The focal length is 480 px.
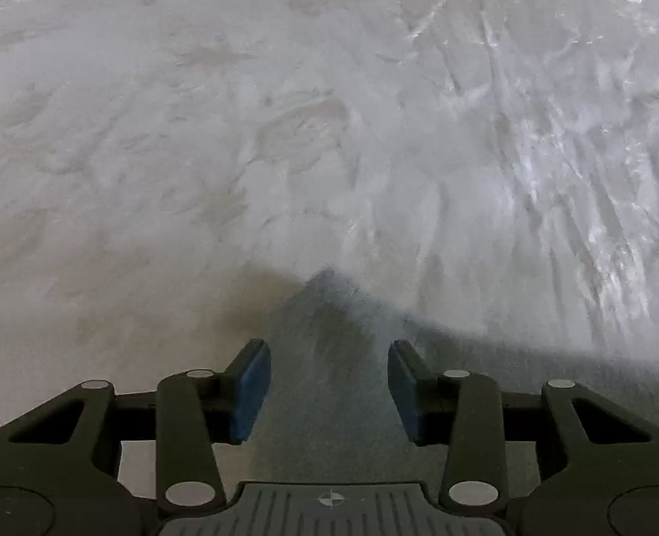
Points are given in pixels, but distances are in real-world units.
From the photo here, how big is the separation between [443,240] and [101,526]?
0.203 m

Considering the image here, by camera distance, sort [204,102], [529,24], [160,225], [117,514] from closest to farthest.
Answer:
[117,514] < [160,225] < [204,102] < [529,24]

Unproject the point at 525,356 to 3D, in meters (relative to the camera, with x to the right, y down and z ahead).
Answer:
(0.090, 0.041, 0.204)

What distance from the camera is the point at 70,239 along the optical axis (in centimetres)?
21.7

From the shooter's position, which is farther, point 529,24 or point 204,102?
point 529,24

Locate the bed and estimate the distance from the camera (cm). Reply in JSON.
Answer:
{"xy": [335, 71], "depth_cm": 27.3}

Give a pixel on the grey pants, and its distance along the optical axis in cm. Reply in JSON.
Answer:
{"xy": [335, 380], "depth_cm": 18.7}

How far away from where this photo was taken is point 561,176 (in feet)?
0.817

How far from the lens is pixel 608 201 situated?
0.802 ft

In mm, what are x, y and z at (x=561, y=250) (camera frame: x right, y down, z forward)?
(122, -8, 230)

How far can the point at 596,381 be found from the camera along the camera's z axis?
0.652ft

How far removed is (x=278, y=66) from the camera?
0.894ft

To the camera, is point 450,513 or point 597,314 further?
point 597,314

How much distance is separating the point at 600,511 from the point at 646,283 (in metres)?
0.221

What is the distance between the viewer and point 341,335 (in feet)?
0.644

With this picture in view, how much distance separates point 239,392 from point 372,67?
0.236 meters

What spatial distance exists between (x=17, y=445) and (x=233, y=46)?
276 millimetres

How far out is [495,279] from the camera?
0.222 m

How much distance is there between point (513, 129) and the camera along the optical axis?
0.856 feet
